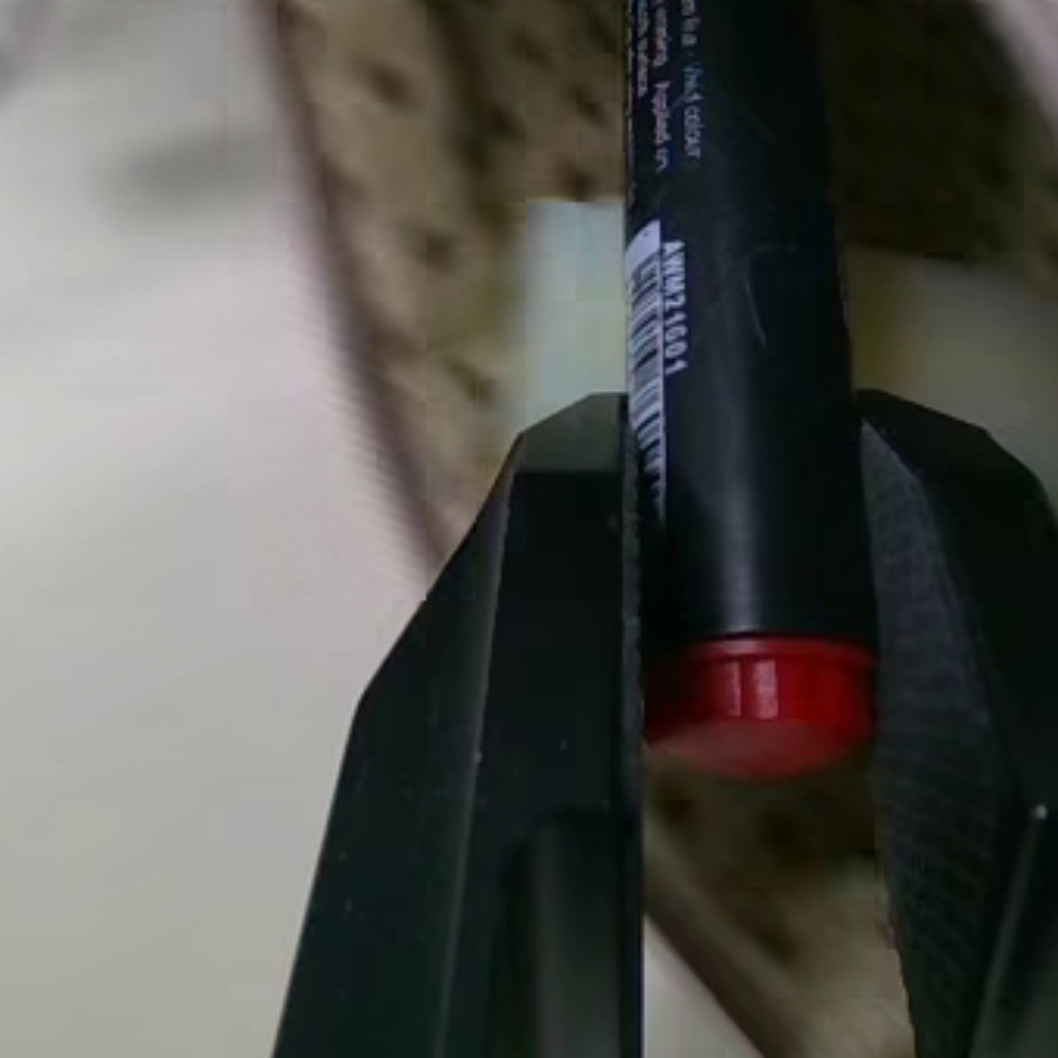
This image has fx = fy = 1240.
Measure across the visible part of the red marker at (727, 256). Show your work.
Actual span ≈ 1.7 cm
Endpoints: (631, 261), (836, 251)
Span in the image = sqrt((836 - 631)^2 + (261 - 251)^2) = 205 px
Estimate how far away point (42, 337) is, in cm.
13.0
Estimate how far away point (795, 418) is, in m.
0.091
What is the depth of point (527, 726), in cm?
6.3
